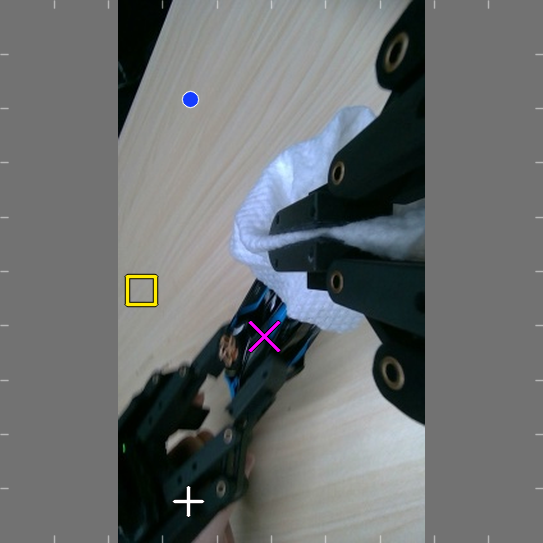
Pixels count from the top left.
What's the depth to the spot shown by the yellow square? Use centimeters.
36.4 cm
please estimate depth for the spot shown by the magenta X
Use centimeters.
16.1 cm
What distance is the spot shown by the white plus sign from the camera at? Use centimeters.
13.7 cm
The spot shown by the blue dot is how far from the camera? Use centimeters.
29.6 cm
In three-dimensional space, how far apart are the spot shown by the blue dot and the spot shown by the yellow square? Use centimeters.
23.5 cm
